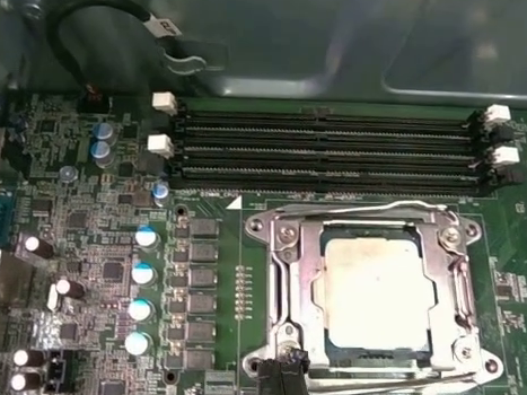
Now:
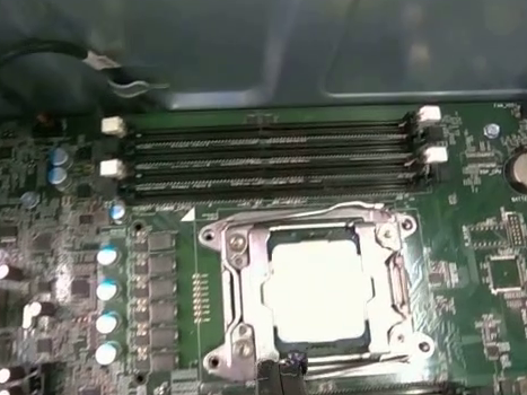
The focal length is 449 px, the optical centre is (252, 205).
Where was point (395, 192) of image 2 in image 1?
[458, 195]
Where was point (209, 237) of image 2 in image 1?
[256, 228]
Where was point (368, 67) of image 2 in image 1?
[438, 57]
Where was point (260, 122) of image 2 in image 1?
[315, 113]
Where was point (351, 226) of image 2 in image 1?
[411, 226]
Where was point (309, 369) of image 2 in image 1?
[361, 381]
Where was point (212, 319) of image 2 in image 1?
[255, 317]
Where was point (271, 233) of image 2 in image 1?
[325, 226]
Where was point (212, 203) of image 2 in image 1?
[261, 193]
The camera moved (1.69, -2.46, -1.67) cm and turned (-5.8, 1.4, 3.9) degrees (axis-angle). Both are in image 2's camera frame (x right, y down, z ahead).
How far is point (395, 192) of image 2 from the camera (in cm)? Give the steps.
Same point in image 1: (458, 195)
Lens distortion: small
Corrected for the turn = (458, 195) rotated by (5.8, -1.4, -3.9) degrees = (444, 136)
Disparity in y = 136 - 192 = -56 px
Pixels from centre = 136 - 205 = -69 px
Depth = (focal length * move down - pixels from centre * move ahead) / disparity = (449 * (-2.46) - (-69) * (-1.67)) / (-56) = (-1104.54 - 115.23) / (-56) = -1219.77 / (-56) = 21.8 cm
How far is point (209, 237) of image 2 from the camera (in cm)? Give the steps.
Same point in image 1: (256, 228)
Lens distortion: small
Corrected for the turn = (256, 228) rotated by (5.8, -1.4, -3.9) degrees = (245, 183)
Disparity in y = 183 - 237 = -54 px
Pixels from centre = 183 - 205 = -22 px
Depth = (focal length * move down - pixels from centre * move ahead) / disparity = (449 * (-2.46) - (-22) * (-1.67)) / (-54) = (-1104.54 - 36.74) / (-54) = -1141.28 / (-54) = 21.1 cm
